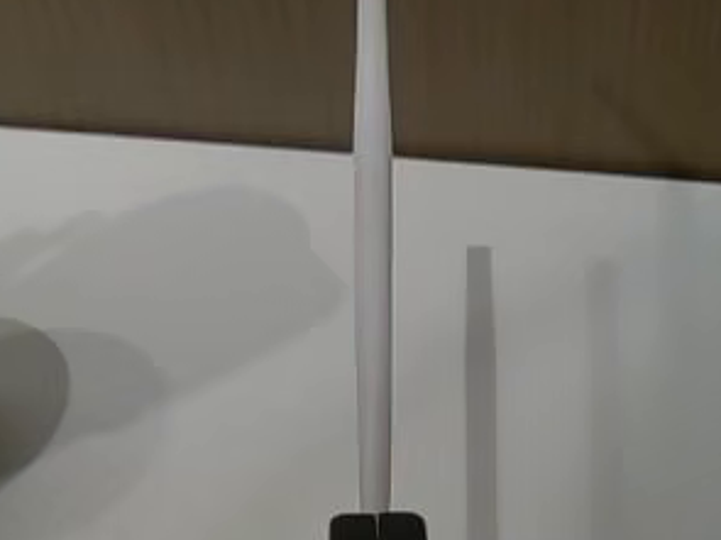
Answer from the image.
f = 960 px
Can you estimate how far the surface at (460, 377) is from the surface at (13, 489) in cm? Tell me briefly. About 12.5 cm apart.
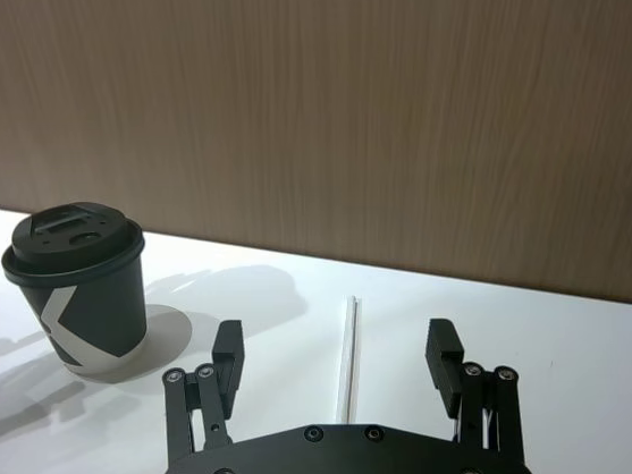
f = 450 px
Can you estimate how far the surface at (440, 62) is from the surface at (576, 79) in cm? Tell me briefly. About 9.8 cm apart.
